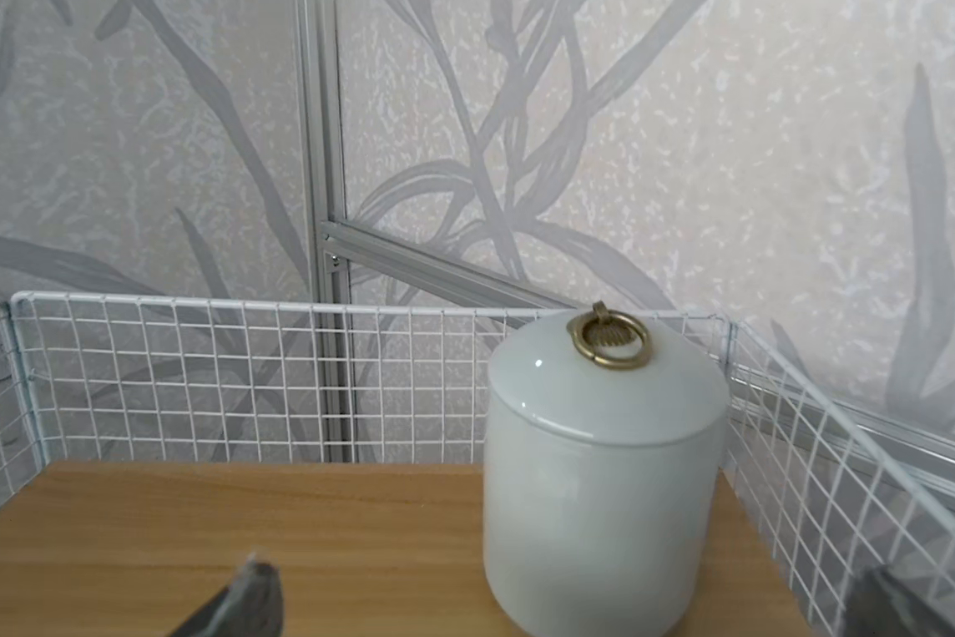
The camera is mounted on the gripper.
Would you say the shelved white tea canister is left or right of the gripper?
Right
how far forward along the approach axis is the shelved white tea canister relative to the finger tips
~0.045 metres
